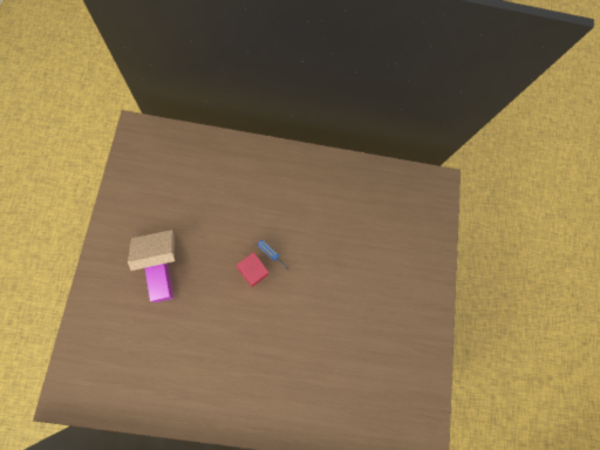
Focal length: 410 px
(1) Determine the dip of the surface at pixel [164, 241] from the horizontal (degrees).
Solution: 42
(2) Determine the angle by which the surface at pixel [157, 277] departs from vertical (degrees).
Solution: 90
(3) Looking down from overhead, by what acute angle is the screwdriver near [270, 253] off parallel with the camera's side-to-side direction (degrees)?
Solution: 43
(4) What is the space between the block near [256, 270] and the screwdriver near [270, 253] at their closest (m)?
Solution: 0.027
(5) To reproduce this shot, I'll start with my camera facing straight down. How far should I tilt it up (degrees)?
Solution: 16
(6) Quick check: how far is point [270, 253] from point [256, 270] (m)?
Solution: 0.078
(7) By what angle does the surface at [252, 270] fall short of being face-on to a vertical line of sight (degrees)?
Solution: 0
